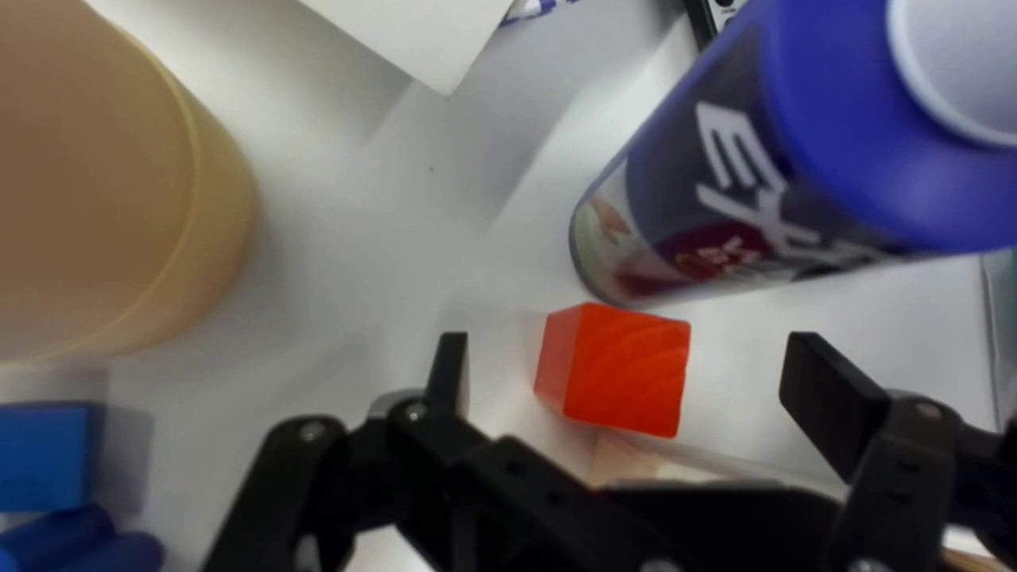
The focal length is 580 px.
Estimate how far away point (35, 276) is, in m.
0.111
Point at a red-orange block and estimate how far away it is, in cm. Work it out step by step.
Location: (616, 350)
Edge pixels: (602, 425), (624, 310)
Span in the image = √((624 - 602)² + (425 - 310)²) = 117 px
Real span ≈ 2.9 cm
Depth = focal length × real span / span in the image = 580 × 2.9 / 117 = 14.4 cm
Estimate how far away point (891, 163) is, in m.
0.070
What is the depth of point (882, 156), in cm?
7.0
